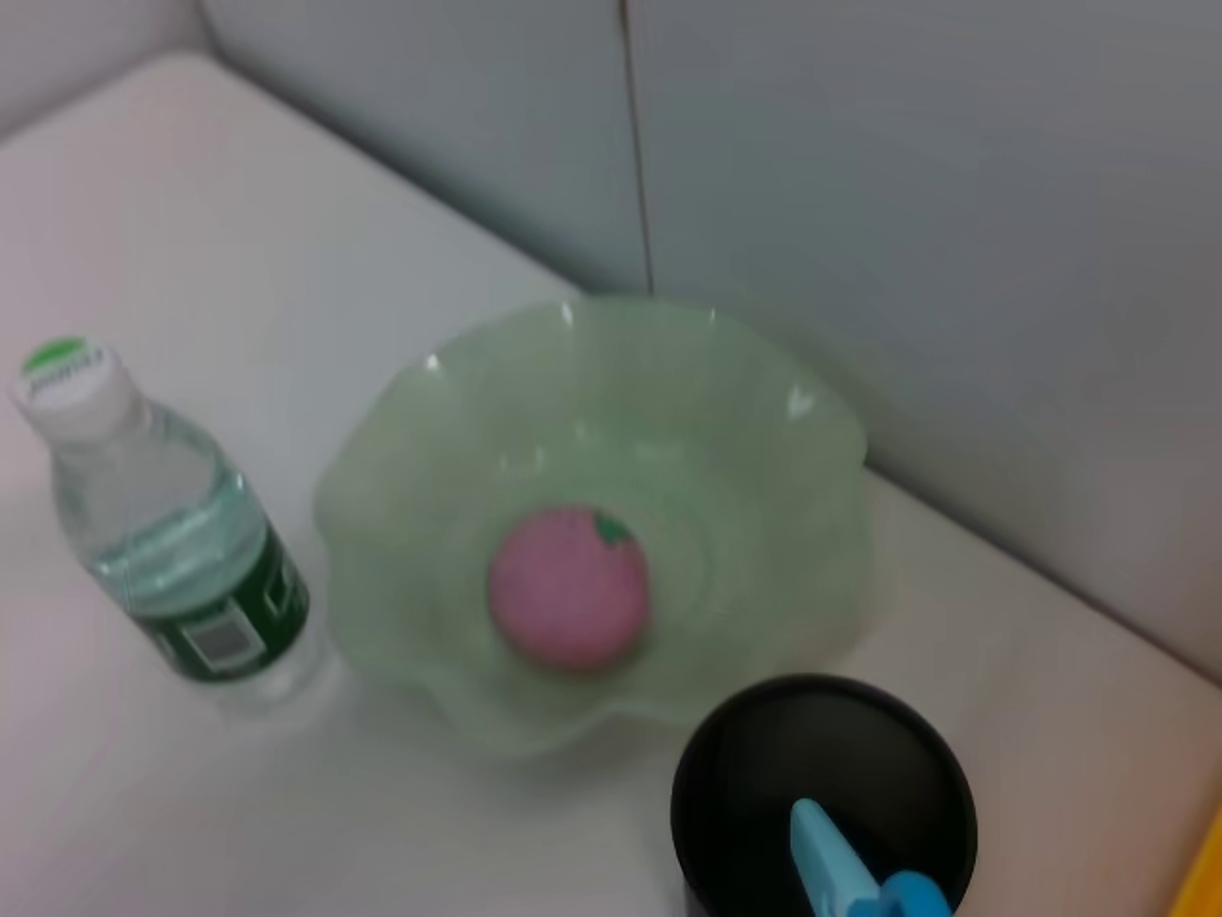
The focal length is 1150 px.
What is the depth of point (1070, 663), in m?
0.454
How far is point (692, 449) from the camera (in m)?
0.522
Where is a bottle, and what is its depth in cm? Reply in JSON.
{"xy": [163, 520], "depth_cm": 38.3}
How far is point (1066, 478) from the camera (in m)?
0.445
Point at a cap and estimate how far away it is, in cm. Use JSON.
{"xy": [73, 390], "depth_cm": 34.2}
